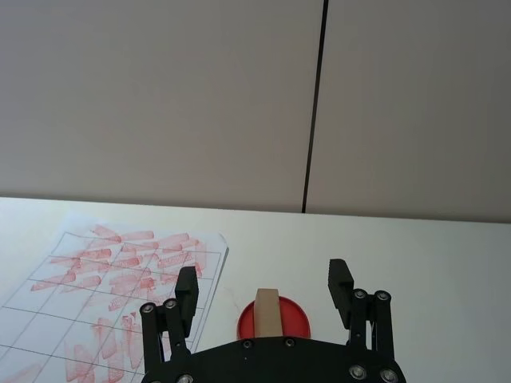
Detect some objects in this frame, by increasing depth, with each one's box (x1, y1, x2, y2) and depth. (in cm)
1. wooden block: [254, 289, 283, 338], 25.4 cm
2. red round lid: [237, 296, 311, 339], 29.5 cm
3. white paper pad: [0, 215, 228, 383], 30.0 cm

